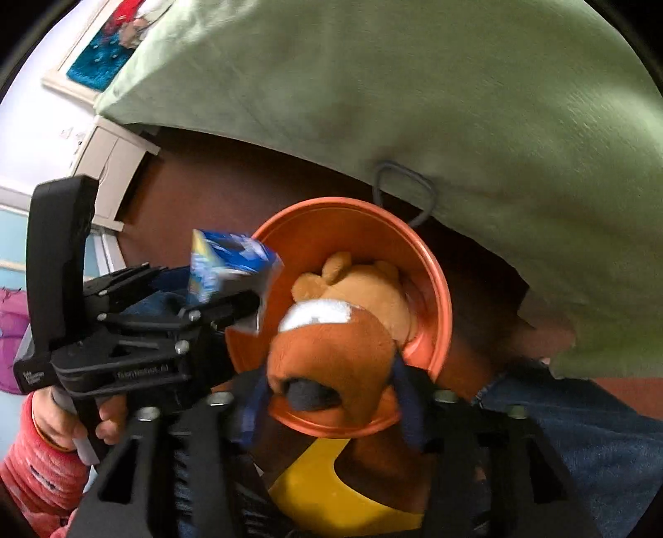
How far off is point (337, 447) from whoever took this picture, in millimetres?
About 377mm.

How far off is point (356, 462) from whoever took this picture, in millimetres?
About 471mm.

How far off is point (307, 229) from whoever took this picture, in millimetres?
About 292mm.

How far off is point (419, 321) from whoever took this picture, in millimetres?
About 378mm.

How far off is point (257, 380) from whoever took this picture, in millimetres?
About 97mm.

